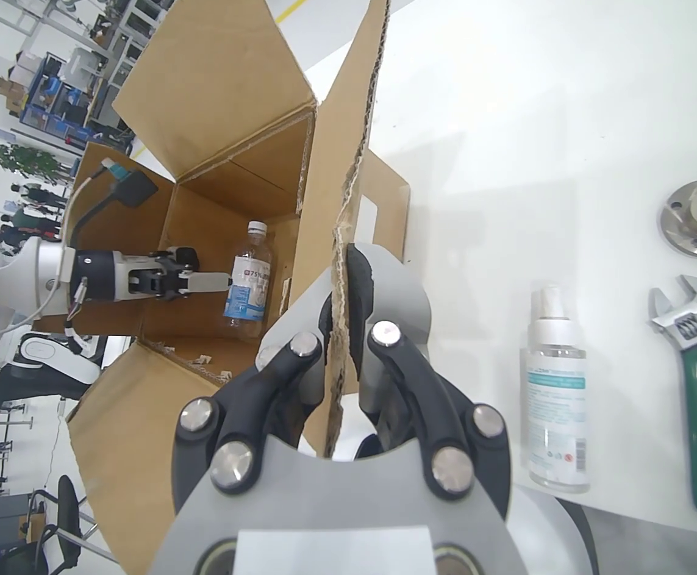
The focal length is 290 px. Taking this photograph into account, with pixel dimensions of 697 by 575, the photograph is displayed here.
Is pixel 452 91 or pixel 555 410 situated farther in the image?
pixel 452 91

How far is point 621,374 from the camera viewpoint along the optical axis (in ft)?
0.66

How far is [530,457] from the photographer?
21.1cm

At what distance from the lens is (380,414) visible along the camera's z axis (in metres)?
0.09

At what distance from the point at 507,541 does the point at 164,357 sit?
1.168 ft

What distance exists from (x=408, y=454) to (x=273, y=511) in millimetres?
28

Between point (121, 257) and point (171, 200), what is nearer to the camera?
point (121, 257)

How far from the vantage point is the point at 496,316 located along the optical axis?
263 mm

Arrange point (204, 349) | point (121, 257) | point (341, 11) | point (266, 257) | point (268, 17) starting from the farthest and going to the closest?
1. point (341, 11)
2. point (266, 257)
3. point (204, 349)
4. point (121, 257)
5. point (268, 17)

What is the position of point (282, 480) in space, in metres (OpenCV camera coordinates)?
(-0.013, 0.037, 0.058)

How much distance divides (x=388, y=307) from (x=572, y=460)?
0.632ft

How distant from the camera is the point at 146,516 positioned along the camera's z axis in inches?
7.06

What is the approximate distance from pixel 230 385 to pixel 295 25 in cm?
270.3

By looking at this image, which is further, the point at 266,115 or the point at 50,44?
the point at 50,44

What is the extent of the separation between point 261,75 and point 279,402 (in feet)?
0.88

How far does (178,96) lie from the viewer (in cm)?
28.9

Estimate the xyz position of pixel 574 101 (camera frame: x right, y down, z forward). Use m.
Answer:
(0.208, -0.170, 0.241)

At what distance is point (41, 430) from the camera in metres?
3.27

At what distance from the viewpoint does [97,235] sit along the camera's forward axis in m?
0.33

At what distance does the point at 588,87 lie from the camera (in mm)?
234

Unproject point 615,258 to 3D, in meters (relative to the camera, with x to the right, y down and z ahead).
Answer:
(0.206, -0.021, 0.212)

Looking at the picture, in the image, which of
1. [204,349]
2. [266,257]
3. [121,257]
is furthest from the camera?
[266,257]

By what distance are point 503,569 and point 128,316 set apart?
42.4cm
